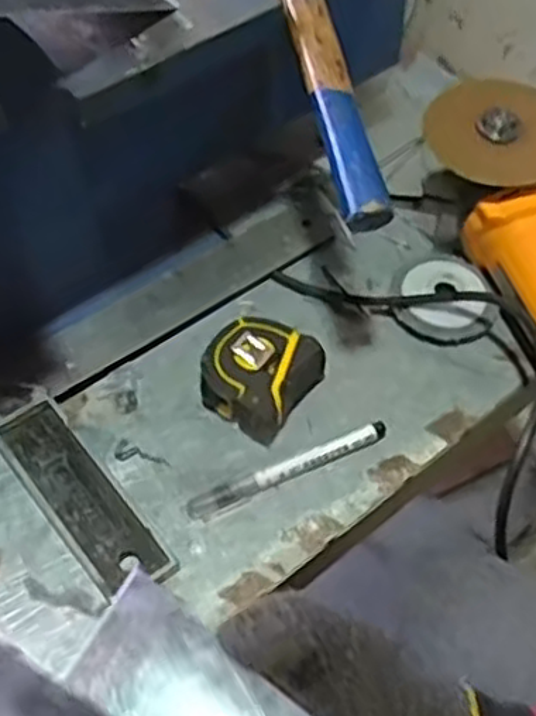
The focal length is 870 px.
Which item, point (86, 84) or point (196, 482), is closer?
point (86, 84)

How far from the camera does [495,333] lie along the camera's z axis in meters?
0.619

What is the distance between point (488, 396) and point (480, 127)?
18.8cm

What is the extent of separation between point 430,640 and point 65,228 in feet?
1.082

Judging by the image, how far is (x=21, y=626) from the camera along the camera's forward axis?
1.577 feet

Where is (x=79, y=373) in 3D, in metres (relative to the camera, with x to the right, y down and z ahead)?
(-0.126, 0.010, 0.578)

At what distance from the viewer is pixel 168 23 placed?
518 millimetres

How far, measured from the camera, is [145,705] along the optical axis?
0.317 metres

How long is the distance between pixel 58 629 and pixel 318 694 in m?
0.201

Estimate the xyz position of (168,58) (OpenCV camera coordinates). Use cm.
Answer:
(-5.9, -17.7, 51.4)

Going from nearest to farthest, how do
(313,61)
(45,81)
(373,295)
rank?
(45,81), (313,61), (373,295)

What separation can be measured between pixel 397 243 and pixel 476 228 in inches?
2.96

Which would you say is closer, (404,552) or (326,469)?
(326,469)

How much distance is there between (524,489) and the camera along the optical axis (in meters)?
0.990

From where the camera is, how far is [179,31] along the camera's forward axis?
51.2 cm

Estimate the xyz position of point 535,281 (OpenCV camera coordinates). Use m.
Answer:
(0.176, -0.050, 0.576)

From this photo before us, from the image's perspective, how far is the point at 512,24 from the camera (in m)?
1.400

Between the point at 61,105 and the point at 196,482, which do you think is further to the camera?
the point at 196,482

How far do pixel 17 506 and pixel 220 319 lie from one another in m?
0.191

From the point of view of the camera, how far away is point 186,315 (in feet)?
2.019

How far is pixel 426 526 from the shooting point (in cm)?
95.3

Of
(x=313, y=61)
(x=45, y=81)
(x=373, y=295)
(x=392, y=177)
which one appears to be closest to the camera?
(x=45, y=81)

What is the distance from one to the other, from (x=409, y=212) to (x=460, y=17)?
37.05 inches
